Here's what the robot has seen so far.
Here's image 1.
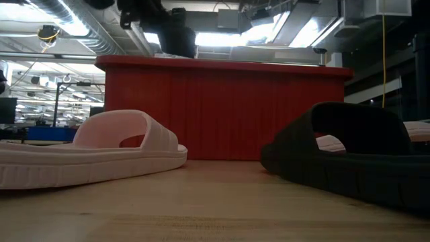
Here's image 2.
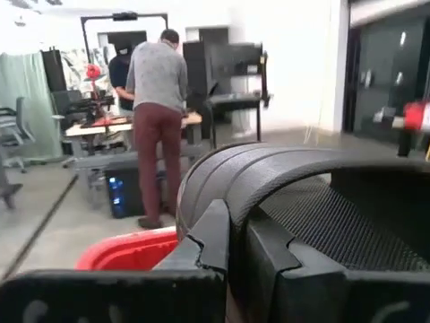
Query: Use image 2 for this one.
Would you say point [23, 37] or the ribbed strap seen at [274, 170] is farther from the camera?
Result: point [23, 37]
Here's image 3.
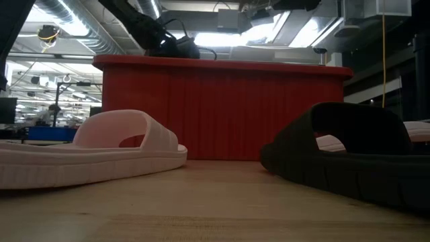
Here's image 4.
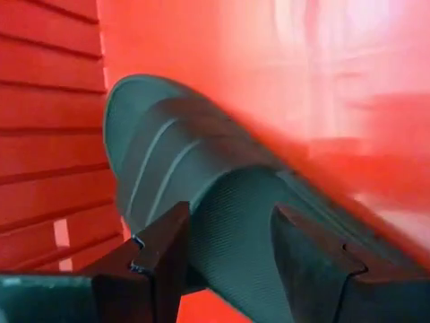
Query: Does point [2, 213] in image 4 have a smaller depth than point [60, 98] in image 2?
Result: yes
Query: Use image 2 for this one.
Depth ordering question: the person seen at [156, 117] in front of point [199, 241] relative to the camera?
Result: no
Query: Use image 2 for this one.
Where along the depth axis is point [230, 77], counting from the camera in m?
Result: 3.32
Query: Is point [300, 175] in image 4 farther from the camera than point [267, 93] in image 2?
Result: no
